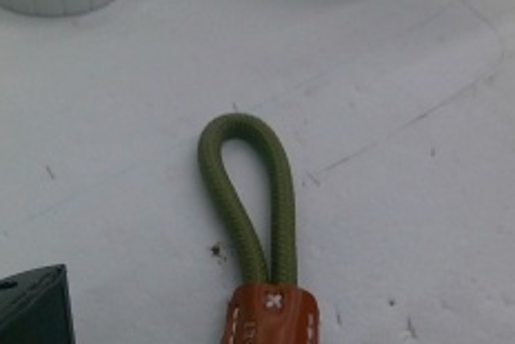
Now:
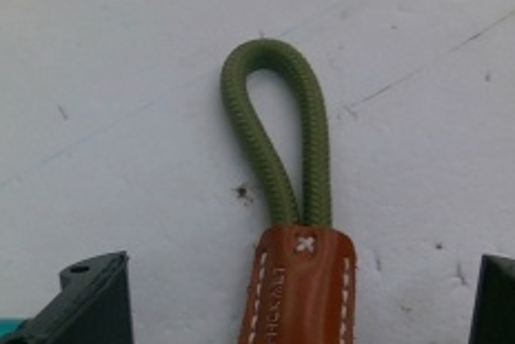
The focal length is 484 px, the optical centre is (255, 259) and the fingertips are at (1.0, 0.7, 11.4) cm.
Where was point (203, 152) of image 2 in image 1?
[180, 213]
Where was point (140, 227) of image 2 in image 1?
[121, 281]
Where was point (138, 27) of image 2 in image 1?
[123, 96]
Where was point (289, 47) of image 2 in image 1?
[259, 121]
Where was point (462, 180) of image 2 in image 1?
[412, 244]
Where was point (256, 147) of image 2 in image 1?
[230, 211]
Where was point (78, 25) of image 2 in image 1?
[67, 92]
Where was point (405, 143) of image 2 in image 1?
[362, 209]
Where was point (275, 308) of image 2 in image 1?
out of view
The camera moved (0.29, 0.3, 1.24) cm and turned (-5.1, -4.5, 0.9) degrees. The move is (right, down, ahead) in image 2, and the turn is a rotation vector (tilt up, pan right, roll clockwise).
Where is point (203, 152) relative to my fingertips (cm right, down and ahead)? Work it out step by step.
Same point in image 1: (180, 213)
Lens distortion: small
Corrected for the turn = (180, 213) rotated by (5.1, 4.5, -0.9) degrees = (217, 171)
Shift in y = 171 - 152 = 19 px
Pixels from centre = 171 - 259 = -88 px
Depth = (focal length * move down - pixels from centre * move ahead) / shift = (484 * 0.3 - (-88) * 1.24) / 19 = (145.2 - (-109.12)) / 19 = 254.32 / 19 = 13.4 cm
Right of the camera = (x - centre x) * depth / focal length = (203 - 255) * 13.4 / 484 = -1.4 cm
Down from the camera = (y - centre y) * depth / focal length = (152 - 259) * 13.4 / 484 = -3.0 cm
Offset = (right, down, depth) - fingertips = (-1.4, -3.0, 13.4) - (1.0, 0.7, 11.4) = (-2.4, -3.7, 2.0) cm
If I closed now, would that point be between the fingertips? no
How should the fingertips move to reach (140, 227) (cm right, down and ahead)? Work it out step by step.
Same point in image 1: (121, 281)
Lens distortion: small
Corrected for the turn = (121, 281) rotated by (5.1, 4.5, -0.9) degrees = (161, 240)
Shift in x = 161 - 140 = 21 px
Pixels from centre = 161 - 255 = -94 px
Depth = (focal length * move right - pixels from centre * move ahead) / shift = (484 * 0.29 - (-94) * 1.24) / 21 = (140.36 - (-116.56)) / 21 = 256.92 / 21 = 12.2 cm
Right of the camera = (x - centre x) * depth / focal length = (140 - 255) * 12.2 / 484 = -2.9 cm
Down from the camera = (y - centre y) * depth / focal length = (227 - 259) * 12.2 / 484 = -0.8 cm
Offset = (right, down, depth) - fingertips = (-2.9, -0.8, 12.2) - (1.0, 0.7, 11.4) = (-3.9, -1.5, 0.8) cm
If I closed now, would that point be between the fingertips? maybe
